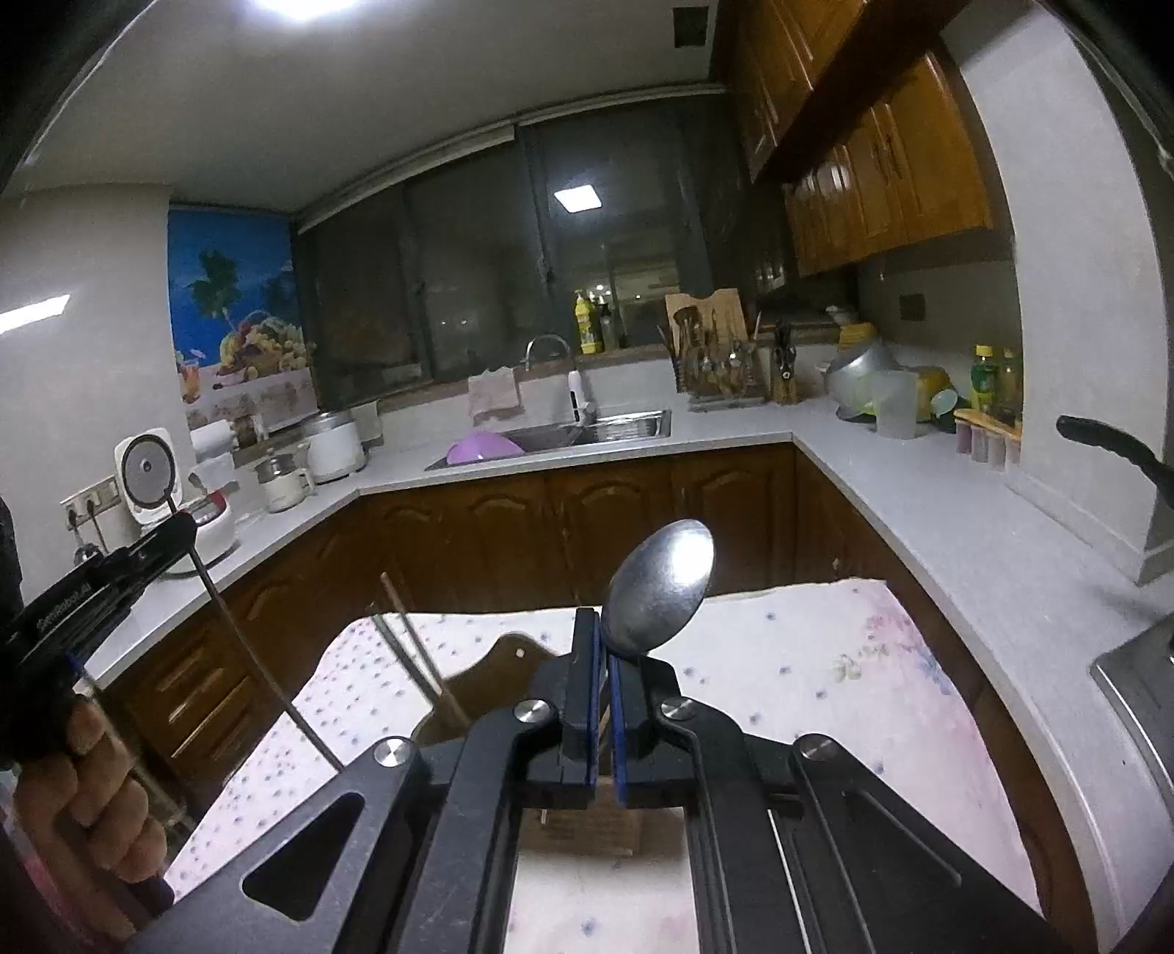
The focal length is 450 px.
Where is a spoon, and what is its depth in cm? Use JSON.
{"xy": [658, 584], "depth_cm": 10.1}
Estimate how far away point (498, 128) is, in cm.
147.7
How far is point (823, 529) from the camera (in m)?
0.960
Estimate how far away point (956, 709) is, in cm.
29.9
